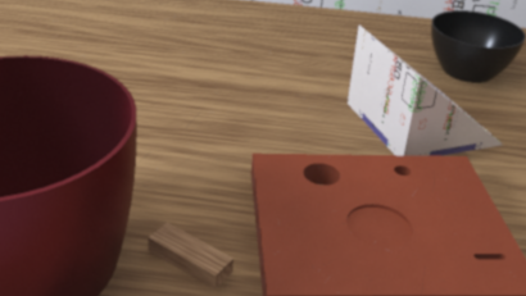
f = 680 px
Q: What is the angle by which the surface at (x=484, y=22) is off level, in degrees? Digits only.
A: 80
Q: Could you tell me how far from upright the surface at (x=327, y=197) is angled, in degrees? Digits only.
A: 90
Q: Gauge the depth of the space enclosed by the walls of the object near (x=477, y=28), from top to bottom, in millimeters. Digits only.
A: 54
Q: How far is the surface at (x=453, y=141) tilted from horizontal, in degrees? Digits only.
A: 90
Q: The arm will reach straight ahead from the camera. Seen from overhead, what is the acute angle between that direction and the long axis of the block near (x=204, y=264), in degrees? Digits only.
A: 59
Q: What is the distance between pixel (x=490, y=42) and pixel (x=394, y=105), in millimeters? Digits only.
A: 272
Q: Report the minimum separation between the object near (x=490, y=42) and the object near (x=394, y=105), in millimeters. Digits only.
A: 35
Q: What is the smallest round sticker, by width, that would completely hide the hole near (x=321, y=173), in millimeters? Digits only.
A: 34
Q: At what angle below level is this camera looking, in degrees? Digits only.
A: 34
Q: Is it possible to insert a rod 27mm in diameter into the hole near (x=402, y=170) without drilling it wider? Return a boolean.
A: False
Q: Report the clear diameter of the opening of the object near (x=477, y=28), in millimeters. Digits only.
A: 109
